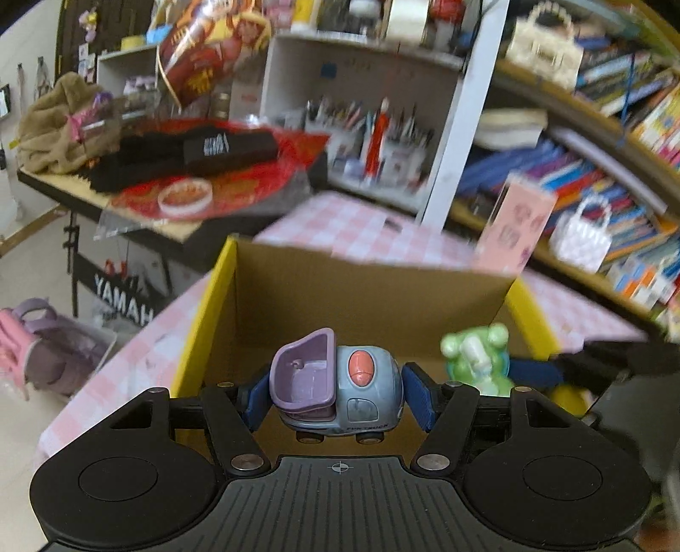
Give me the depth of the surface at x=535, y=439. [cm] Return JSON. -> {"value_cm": 6.1}
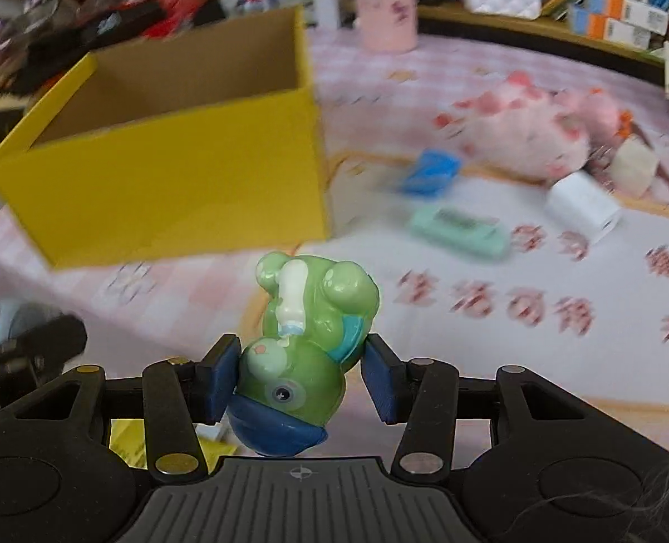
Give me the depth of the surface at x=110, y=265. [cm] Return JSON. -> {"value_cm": 30.2}
